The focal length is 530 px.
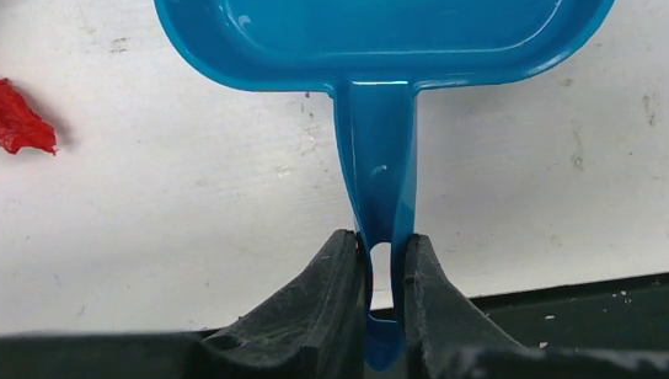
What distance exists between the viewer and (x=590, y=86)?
0.218 m

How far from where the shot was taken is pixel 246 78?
0.471 feet

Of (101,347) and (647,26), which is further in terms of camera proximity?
(647,26)

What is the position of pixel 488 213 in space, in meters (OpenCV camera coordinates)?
(0.071, 0.011, 0.238)

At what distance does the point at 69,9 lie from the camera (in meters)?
0.243

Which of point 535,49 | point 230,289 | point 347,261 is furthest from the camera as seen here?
point 230,289

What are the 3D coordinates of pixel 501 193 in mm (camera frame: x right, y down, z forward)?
(76, 2, 235)

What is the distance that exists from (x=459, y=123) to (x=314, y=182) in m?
0.071

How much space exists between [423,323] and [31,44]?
237 millimetres

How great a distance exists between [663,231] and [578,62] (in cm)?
8.9

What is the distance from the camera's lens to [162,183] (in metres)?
0.257

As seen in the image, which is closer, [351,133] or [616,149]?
[351,133]

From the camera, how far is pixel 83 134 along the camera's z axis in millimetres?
256

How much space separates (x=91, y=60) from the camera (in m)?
0.247

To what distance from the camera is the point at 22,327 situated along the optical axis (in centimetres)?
28.6

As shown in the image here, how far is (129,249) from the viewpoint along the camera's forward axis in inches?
10.52

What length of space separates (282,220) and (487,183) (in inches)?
3.79

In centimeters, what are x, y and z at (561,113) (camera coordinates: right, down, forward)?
(10.0, -3.3, 22.3)

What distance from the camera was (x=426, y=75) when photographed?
13.7cm

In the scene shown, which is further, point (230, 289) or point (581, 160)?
point (230, 289)

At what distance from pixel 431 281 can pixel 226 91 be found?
0.165 m

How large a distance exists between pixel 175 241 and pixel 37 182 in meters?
0.068

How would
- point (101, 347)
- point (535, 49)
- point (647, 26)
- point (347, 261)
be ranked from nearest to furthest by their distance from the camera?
point (101, 347), point (347, 261), point (535, 49), point (647, 26)
